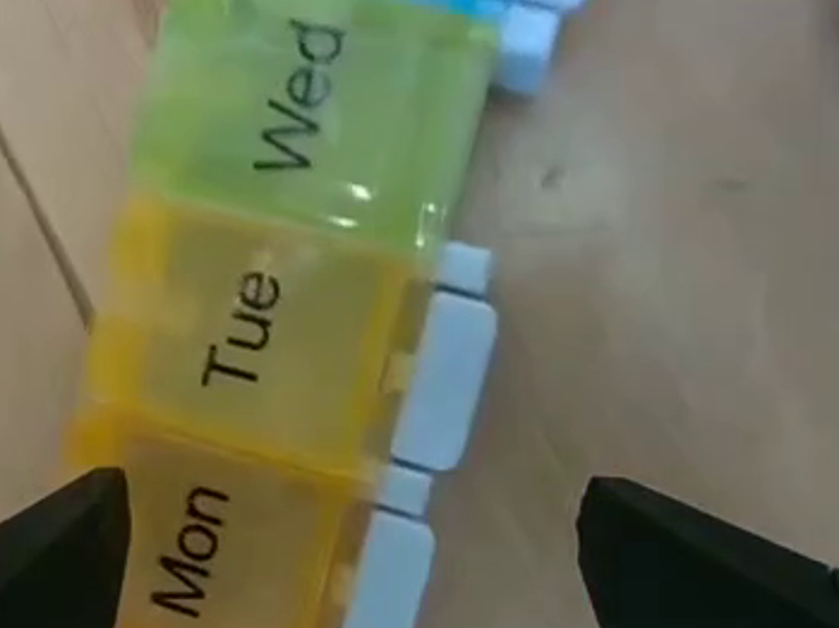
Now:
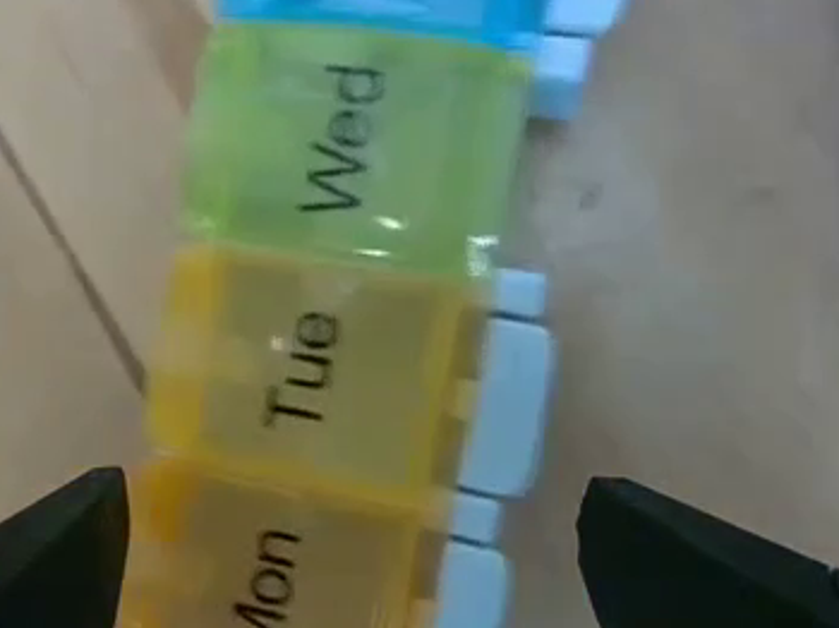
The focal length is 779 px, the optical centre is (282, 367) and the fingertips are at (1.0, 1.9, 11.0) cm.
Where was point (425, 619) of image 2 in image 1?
[347, 585]
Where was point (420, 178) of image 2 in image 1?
[374, 143]
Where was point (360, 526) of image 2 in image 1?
[290, 490]
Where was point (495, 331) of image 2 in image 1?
[437, 306]
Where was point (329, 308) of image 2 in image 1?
[273, 269]
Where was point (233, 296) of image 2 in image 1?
[180, 251]
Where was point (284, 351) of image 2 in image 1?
[226, 310]
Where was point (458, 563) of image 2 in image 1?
[384, 532]
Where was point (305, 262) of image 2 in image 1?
[253, 222]
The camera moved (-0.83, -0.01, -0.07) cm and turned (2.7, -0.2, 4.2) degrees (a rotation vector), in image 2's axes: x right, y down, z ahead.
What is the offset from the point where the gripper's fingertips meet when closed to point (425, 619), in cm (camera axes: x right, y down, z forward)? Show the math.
Same point in image 1: (347, 585)
Lens distortion: small
Corrected for the turn = (347, 585) rotated by (-2.7, 0.2, -4.2) degrees = (368, 620)
Parallax in x = 368 - 425 = -57 px
Pixels from centre = 368 - 282 = 86 px
Depth = (focal length * move right - pixels from centre * move ahead) / parallax = (779 * (-0.83) - 86 * (-0.07)) / (-57) = (-646.57 - (-6.02)) / (-57) = -640.55 / (-57) = 11.2 cm
Right of the camera = (x - centre x) * depth / focal length = (425 - 282) * 11.2 / 779 = 2.1 cm
Down from the camera = (y - centre y) * depth / focal length = (619 - 367) * 11.2 / 779 = 3.6 cm
From the fingertips = (right, down, depth) - fingertips = (2.1, 3.6, 11.2) - (1.0, 1.9, 11.0) = (1.1, 1.7, 0.2) cm
Would closing now pinch that exact spot? maybe
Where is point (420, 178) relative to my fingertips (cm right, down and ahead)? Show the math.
Same point in image 1: (374, 143)
Lens distortion: small
Corrected for the turn = (374, 143) rotated by (-2.7, 0.2, -4.2) degrees = (360, 176)
Parallax in x = 360 - 420 = -60 px
Pixels from centre = 360 - 282 = 78 px
Depth = (focal length * move right - pixels from centre * move ahead) / parallax = (779 * (-0.83) - 78 * (-0.07)) / (-60) = (-646.57 - (-5.46)) / (-60) = -641.11 / (-60) = 10.7 cm
Right of the camera = (x - centre x) * depth / focal length = (420 - 282) * 10.7 / 779 = 1.9 cm
Down from the camera = (y - centre y) * depth / focal length = (178 - 367) * 10.7 / 779 = -2.6 cm
From the fingertips = (right, down, depth) - fingertips = (1.9, -2.6, 10.7) - (1.0, 1.9, 11.0) = (0.9, -4.5, -0.3) cm
Would closing now pinch that exact spot? no
